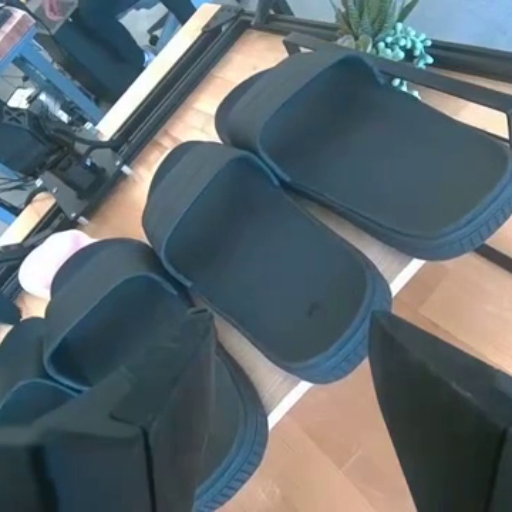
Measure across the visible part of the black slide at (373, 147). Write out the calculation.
Physical size ≈ 8.6 cm
Endpoints: (333, 211), (407, 94)
Size in the image = sqrt((407 - 333)^2 + (211 - 94)^2) = 138 px
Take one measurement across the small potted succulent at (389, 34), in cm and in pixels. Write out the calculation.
Physical size ≈ 9.0 cm
Endpoints: (339, 34), (425, 34)
Size in the image = 425 - 339 = 86 px
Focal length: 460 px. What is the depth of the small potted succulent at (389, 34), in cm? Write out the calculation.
Depth = focal length * physical size / size in the image = 460 * 9.0 / 86 = 48.1 cm
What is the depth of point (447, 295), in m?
0.388
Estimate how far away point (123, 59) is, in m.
2.584
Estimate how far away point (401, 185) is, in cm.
25.2
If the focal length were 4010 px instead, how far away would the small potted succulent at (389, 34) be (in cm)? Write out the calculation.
Depth = focal length * physical size / size in the image = 4010 * 9.0 / 86 = 419.7 cm
